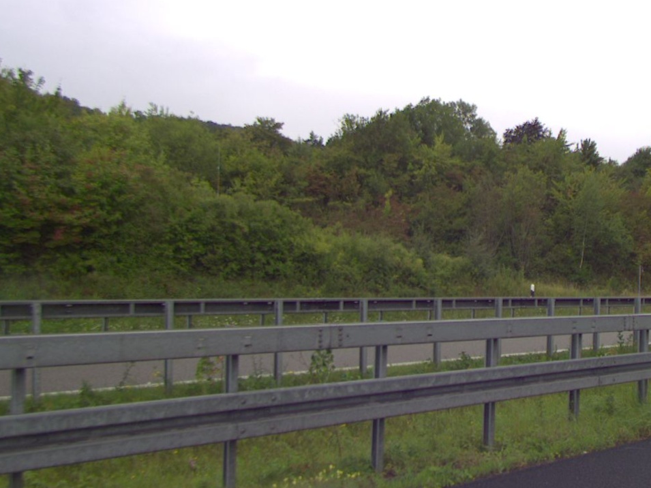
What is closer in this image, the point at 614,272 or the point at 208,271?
the point at 208,271

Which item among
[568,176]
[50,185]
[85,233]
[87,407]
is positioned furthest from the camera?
[568,176]

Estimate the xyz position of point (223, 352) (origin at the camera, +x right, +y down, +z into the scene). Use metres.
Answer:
(-0.69, 0.73, 4.91)

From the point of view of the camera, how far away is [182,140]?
52.4 metres

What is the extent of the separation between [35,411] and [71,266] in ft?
47.4

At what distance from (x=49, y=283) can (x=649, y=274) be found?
1952 inches

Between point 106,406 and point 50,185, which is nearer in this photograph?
point 106,406

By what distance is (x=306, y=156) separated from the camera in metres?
62.0

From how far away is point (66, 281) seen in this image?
67.4 feet

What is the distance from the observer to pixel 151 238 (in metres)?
22.4

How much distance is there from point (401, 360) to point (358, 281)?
13310 millimetres

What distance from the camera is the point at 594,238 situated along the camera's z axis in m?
53.4

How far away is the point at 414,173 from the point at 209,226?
40.0m

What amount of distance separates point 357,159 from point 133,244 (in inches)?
1548

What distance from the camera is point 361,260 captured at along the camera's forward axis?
86.1 ft

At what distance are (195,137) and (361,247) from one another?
3348 centimetres

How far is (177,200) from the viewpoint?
73.7 feet

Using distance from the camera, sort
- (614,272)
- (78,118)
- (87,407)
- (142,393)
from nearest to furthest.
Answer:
(87,407) → (142,393) → (78,118) → (614,272)

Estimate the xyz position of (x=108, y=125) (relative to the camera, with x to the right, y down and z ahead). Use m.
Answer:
(-7.53, -4.02, 26.08)

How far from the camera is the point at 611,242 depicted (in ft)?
178

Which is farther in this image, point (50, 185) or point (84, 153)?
point (84, 153)

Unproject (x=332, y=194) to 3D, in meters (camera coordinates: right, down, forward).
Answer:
(0.76, -3.93, 57.17)

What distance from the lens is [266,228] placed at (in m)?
24.0
